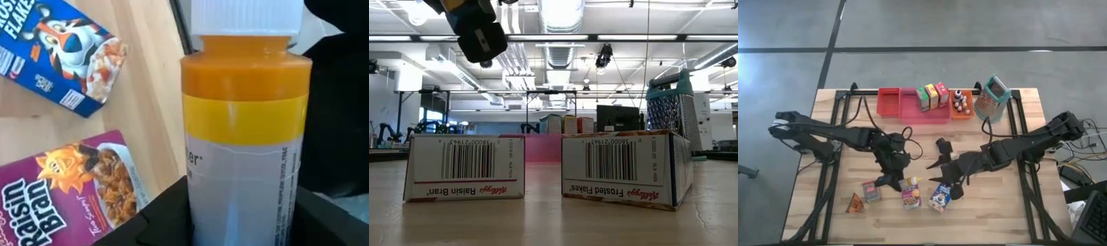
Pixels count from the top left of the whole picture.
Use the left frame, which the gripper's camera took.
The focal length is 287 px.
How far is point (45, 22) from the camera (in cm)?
23.1
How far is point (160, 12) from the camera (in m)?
0.392
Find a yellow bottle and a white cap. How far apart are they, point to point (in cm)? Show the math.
Yellow bottle: pixel (243, 145), depth ~ 6.8 cm
White cap: pixel (246, 5), depth ~ 6.1 cm
Gap across the image ~ 3.0 cm
Depth gap = 6.8 - 6.1 = 0.7 cm
Straight-line distance = sqrt(gap across the image**2 + depth gap**2) = sqrt(3.0**2 + 0.7**2) = 3.1 cm
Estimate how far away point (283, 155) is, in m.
0.070
